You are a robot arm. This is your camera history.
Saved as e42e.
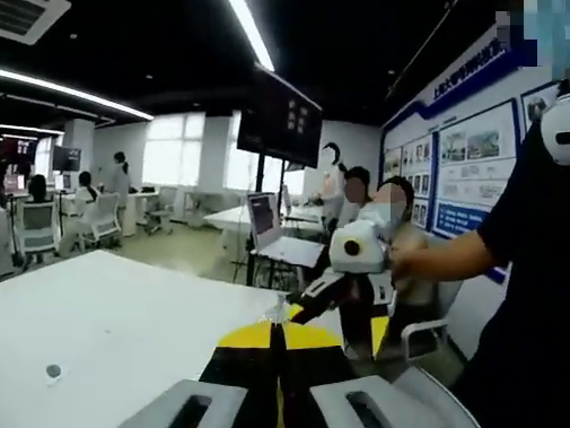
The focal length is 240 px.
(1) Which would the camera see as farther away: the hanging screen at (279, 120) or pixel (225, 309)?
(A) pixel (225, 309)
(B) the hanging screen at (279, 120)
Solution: (B) the hanging screen at (279, 120)
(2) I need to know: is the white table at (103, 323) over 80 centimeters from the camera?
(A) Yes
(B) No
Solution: (B) No
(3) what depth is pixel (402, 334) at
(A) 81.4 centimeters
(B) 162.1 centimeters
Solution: (A) 81.4 centimeters
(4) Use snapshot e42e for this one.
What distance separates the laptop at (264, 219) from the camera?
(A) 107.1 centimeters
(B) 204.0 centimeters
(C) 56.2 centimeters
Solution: (A) 107.1 centimeters
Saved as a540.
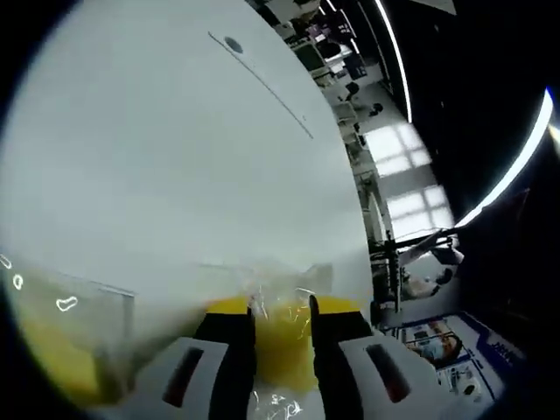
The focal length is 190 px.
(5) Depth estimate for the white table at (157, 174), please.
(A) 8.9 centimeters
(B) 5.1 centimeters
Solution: (A) 8.9 centimeters
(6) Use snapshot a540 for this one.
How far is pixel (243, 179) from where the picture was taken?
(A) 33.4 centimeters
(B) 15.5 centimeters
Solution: (B) 15.5 centimeters
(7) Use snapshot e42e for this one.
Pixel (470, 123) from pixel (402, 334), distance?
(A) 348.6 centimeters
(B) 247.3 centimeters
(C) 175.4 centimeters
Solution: (C) 175.4 centimeters
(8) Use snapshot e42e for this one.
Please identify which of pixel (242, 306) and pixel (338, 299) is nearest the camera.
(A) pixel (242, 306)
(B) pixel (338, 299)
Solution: (B) pixel (338, 299)
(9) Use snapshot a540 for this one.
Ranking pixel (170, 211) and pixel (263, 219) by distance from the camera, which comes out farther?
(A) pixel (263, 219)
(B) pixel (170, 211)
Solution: (A) pixel (263, 219)
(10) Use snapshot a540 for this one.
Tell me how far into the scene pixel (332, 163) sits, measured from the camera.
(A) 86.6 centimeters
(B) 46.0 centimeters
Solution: (B) 46.0 centimeters
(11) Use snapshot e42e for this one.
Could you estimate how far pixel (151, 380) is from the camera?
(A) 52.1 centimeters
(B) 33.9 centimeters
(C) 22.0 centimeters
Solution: (B) 33.9 centimeters
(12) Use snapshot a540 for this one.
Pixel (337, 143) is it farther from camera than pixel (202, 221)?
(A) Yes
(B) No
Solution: (A) Yes
